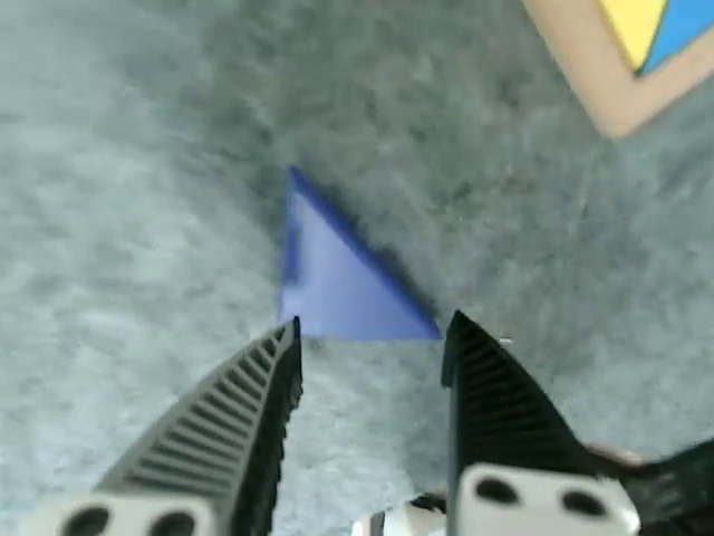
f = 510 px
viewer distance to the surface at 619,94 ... 11.4 cm
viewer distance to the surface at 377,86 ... 11.3 cm
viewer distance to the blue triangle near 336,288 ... 13.7 cm
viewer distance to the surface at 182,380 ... 16.2 cm
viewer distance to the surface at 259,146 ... 12.1 cm
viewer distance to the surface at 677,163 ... 12.9 cm
